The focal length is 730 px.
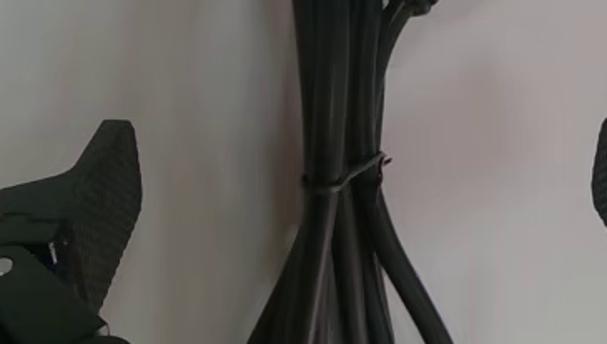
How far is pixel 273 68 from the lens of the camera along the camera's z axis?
19.9cm

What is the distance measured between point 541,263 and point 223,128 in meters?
0.108

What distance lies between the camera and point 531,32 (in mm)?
223

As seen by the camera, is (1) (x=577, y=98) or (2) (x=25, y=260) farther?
(1) (x=577, y=98)

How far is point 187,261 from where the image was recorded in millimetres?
192

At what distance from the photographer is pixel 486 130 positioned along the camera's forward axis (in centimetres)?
22.0

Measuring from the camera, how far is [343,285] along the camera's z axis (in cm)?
17.1

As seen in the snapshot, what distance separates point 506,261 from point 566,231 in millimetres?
24

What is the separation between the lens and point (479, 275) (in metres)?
0.219

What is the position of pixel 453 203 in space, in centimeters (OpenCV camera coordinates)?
(4.4, 0.9, 21.6)

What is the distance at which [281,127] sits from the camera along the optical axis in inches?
7.86

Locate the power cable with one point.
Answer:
(338, 110)

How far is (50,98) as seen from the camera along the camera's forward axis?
17.7 centimetres

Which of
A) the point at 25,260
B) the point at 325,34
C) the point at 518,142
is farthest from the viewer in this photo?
the point at 518,142

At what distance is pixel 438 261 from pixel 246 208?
59 mm

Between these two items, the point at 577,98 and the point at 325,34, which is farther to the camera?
the point at 577,98

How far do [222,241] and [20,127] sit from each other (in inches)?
2.29

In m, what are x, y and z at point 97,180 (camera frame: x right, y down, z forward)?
(-0.035, 0.001, 0.125)
